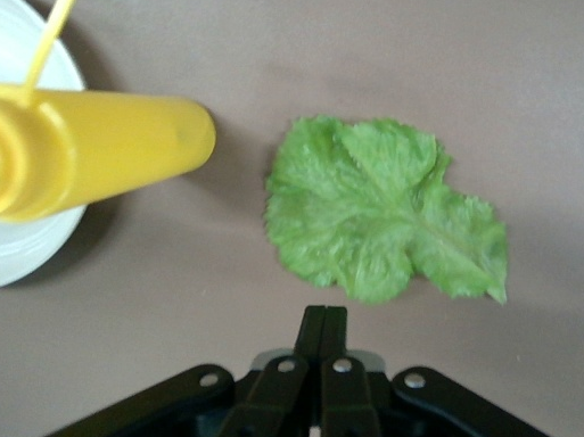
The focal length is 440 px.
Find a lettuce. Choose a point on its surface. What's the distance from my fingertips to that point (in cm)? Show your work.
Where the fingertips would meet: at (327, 334), depth ~ 16.4 cm
Lettuce: at (362, 214), depth ~ 26.1 cm
Forward = object depth - fingertip depth = 26.1 - 16.4 = 9.7 cm
Right of the fingertips ~ 1.4 cm
Down from the fingertips ~ -3.6 cm
Total distance = sqrt(forward**2 + right**2 + down**2) = sqrt(9.7**2 + 1.4**2 + (-3.6)**2) = 10.4 cm
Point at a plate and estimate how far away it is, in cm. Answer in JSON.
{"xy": [24, 246], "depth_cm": 26.7}
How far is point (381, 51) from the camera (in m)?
0.261
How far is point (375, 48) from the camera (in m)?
0.261
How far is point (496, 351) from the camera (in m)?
0.282
